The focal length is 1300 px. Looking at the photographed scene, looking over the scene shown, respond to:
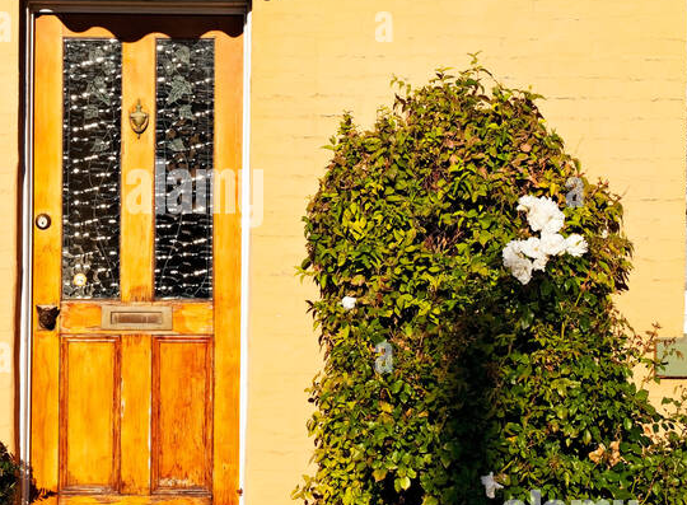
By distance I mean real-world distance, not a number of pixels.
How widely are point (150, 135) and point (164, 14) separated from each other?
0.60 m

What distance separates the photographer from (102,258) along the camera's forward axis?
637 cm

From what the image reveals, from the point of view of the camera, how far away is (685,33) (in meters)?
6.35

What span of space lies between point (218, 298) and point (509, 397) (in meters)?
1.93

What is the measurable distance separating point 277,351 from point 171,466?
0.82 metres

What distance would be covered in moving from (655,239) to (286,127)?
5.96 ft

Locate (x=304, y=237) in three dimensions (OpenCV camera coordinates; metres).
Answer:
(-0.19, -0.07, 6.18)

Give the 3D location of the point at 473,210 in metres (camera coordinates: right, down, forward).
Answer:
(0.53, -0.17, 5.44)

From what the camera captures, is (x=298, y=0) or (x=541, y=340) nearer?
(x=541, y=340)

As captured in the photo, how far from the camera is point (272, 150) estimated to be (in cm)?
620

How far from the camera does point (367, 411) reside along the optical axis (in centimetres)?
523

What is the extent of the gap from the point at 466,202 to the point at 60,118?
83.3 inches

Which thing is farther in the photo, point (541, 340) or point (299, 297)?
point (299, 297)

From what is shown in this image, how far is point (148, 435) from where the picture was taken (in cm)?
636

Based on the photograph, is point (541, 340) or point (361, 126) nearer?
point (541, 340)

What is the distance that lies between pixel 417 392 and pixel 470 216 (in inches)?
31.0

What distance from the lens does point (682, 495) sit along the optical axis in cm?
499

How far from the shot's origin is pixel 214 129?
6391mm

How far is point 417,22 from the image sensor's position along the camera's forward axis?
623 centimetres

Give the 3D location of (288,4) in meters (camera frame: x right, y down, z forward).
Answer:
(-0.26, -1.17, 6.17)

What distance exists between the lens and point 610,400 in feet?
16.4
